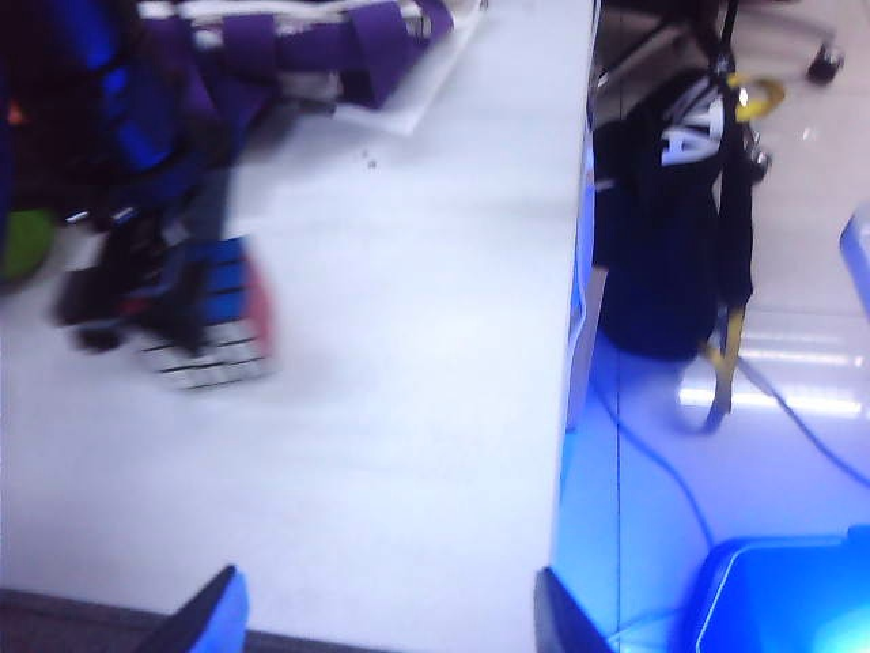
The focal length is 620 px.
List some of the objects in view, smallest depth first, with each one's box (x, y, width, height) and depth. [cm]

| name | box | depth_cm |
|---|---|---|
| purple strap | [343, 1, 69, 106] | 41.6 |
| purple strap | [222, 14, 55, 68] | 41.9 |
| purple strap | [277, 24, 86, 48] | 43.0 |

